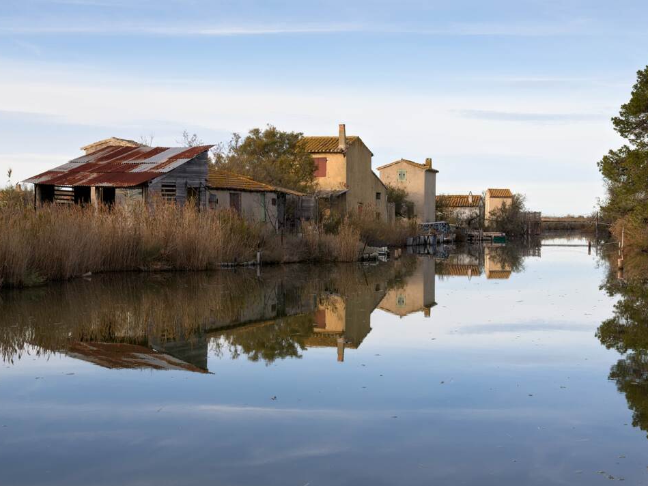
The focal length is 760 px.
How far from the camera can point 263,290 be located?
19.4 m

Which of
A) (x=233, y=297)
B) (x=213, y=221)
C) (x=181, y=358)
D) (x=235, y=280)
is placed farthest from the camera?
(x=213, y=221)

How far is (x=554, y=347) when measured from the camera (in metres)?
11.2

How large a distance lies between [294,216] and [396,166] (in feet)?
97.8

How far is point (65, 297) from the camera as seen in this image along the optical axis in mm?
16682

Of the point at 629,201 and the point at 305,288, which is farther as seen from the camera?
the point at 629,201

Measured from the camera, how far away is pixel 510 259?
37236mm

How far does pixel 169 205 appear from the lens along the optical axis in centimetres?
2551

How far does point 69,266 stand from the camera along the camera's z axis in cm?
2056

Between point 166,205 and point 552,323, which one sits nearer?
point 552,323

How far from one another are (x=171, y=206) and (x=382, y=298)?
1009 cm

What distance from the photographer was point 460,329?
13190 millimetres

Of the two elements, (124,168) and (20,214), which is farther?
(124,168)

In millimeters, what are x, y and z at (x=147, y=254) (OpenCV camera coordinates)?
(-5588, 356, 24262)

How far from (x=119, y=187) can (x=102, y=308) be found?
15778 millimetres

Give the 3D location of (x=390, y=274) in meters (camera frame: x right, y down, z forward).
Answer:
(2.28, 1.08, 26.06)

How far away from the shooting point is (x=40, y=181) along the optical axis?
31421 mm

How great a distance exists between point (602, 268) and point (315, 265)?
11.2 meters

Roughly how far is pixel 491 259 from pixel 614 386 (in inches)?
1176

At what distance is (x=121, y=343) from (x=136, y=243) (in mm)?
13117

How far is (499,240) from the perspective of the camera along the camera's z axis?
67.8 meters

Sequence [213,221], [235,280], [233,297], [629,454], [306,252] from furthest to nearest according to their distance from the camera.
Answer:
[306,252] > [213,221] > [235,280] > [233,297] > [629,454]

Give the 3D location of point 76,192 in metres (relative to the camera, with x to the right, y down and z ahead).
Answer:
(-10.79, -2.22, 33.49)
